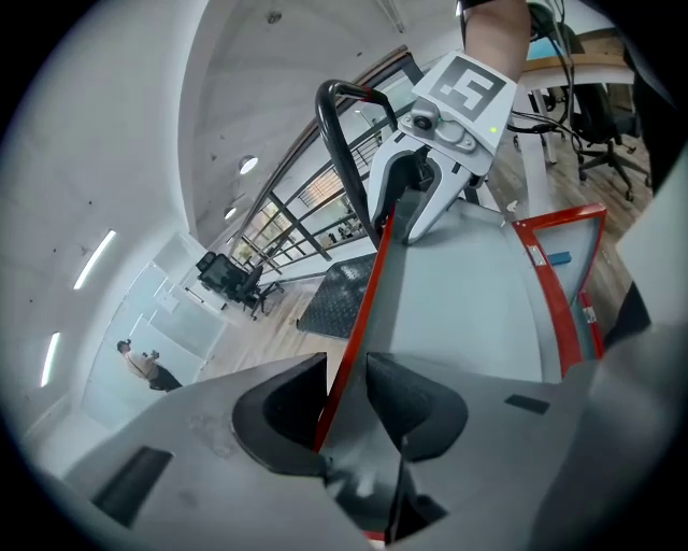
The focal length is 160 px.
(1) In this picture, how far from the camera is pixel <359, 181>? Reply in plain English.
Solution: The estimated depth of pixel <359, 181> from the camera is 21.0 centimeters.
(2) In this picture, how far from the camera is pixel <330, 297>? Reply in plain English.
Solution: The estimated depth of pixel <330, 297> from the camera is 103.0 centimeters.
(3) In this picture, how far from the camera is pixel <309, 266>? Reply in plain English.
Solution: The estimated depth of pixel <309, 266> from the camera is 189.9 centimeters.
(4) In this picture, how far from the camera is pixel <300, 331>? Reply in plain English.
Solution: The estimated depth of pixel <300, 331> from the camera is 130.2 centimeters.
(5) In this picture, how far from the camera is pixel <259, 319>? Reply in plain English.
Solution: The estimated depth of pixel <259, 319> from the camera is 211.9 centimeters.
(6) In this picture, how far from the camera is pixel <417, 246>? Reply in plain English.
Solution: The estimated depth of pixel <417, 246> from the camera is 17.0 centimeters.
